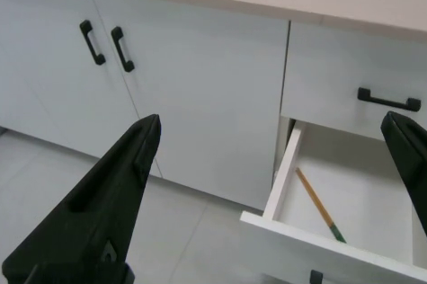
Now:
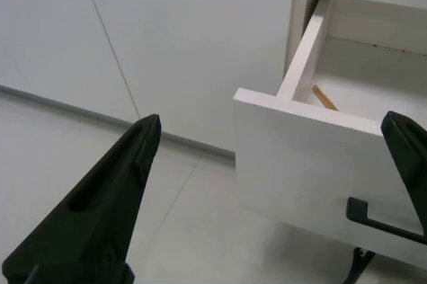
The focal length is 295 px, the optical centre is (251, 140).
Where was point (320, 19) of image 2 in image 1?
[299, 134]
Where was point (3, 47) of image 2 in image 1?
[51, 117]
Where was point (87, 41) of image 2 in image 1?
[124, 123]
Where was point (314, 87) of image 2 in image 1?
[296, 169]
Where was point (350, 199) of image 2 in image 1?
[312, 271]
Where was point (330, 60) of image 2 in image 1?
[310, 143]
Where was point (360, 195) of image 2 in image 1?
[318, 271]
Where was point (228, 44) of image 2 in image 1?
[234, 139]
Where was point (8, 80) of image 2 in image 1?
[50, 137]
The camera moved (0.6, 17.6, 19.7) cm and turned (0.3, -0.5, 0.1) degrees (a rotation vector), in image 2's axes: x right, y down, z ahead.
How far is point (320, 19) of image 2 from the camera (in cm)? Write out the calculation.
Same point in image 1: (299, 134)
Lens distortion: small
Corrected for the turn = (299, 134) rotated by (-0.3, 0.5, -0.1) degrees = (302, 135)
Parallax in y = 135 − 19 = 116 px
Pixels from centre = 135 − 140 = -5 px
Depth = (focal length × move down − pixels from centre × move ahead) ÷ parallax = (295 × 17.6 − (-5) × 19.7) ÷ 116 = (5192 − (-98.5)) ÷ 116 = 5290.5 ÷ 116 = 45.6 cm
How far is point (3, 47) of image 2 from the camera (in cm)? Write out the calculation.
Same point in image 1: (51, 117)
Lens distortion: small
Corrected for the turn = (51, 117) rotated by (-0.3, 0.5, -0.1) degrees = (55, 119)
Parallax in y = 119 − 47 = 72 px
Pixels from centre = 119 − 140 = -21 px
Depth = (focal length × move down − pixels from centre × move ahead) ÷ parallax = (295 × 17.6 − (-21) × 19.7) ÷ 72 = (5192 − (-413.7)) ÷ 72 = 5605.7 ÷ 72 = 77.9 cm
